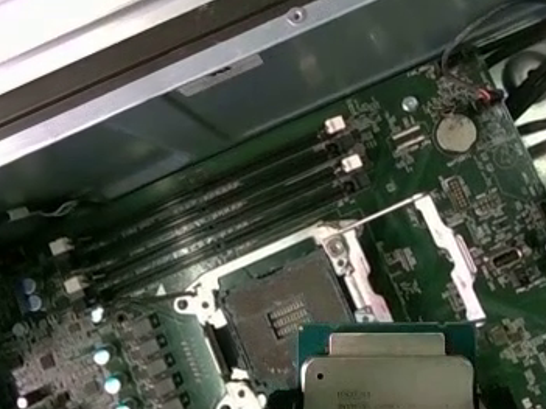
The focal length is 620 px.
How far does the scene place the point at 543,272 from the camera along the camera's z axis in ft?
0.970

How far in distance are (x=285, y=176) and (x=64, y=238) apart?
0.111 meters

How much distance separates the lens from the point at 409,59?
0.297m

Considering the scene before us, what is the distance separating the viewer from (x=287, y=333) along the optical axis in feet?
1.018

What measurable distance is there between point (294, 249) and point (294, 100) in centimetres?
7.5

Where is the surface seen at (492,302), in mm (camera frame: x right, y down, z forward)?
(108, 48, 299)

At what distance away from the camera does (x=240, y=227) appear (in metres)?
0.317

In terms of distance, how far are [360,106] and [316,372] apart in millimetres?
185

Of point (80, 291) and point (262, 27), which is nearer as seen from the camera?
point (262, 27)

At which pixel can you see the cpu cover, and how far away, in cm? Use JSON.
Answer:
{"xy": [461, 276], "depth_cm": 29.7}

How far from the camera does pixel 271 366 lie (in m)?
0.311

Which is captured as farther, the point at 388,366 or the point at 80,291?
the point at 80,291

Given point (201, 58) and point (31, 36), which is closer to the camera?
point (201, 58)

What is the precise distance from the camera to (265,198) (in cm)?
31.3

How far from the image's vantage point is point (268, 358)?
1.020 feet

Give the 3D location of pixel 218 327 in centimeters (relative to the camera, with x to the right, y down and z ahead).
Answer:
(-2.6, 6.0, 31.7)

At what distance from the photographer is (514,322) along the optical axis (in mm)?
297

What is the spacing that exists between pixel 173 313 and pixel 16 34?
0.188m
